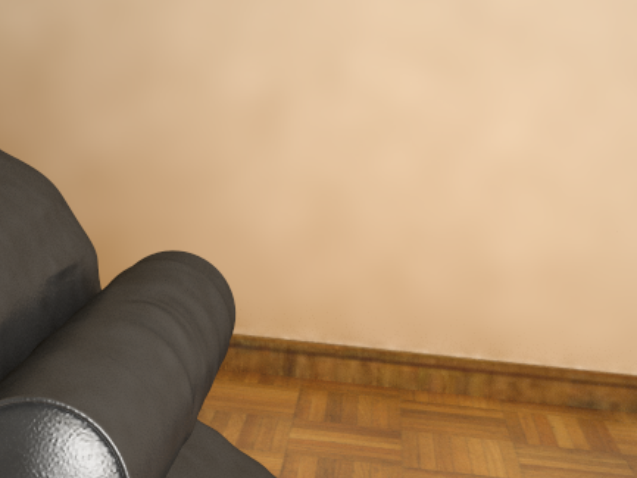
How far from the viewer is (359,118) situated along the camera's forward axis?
11.4 feet

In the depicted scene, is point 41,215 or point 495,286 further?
point 495,286

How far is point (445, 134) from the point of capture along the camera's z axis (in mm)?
3485

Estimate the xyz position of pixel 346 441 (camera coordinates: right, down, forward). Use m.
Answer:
(0.06, 0.46, 3.11)

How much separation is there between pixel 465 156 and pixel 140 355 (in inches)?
102

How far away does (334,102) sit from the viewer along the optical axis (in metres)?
3.48

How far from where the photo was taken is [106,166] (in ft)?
11.6

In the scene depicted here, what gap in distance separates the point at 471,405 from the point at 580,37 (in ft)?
3.28

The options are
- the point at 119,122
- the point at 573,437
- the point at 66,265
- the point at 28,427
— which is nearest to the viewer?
the point at 28,427

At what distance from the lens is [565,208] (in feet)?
11.5

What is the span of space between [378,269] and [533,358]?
468 millimetres

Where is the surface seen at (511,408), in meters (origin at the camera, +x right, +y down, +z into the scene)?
(0.50, 0.43, 3.51)

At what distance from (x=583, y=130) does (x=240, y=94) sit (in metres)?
0.92

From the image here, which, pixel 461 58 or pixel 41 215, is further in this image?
pixel 461 58

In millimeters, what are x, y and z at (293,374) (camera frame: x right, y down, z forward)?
(-68, 355, 3601)

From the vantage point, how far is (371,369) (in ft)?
11.8

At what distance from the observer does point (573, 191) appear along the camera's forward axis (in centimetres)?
349

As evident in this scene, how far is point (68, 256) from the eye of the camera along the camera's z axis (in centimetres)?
125

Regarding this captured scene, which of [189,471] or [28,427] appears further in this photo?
[189,471]

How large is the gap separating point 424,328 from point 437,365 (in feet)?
0.33

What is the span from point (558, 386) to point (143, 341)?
270 cm

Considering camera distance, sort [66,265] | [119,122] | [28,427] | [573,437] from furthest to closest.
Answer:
[119,122] → [573,437] → [66,265] → [28,427]

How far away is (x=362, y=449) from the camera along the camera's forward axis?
3067mm
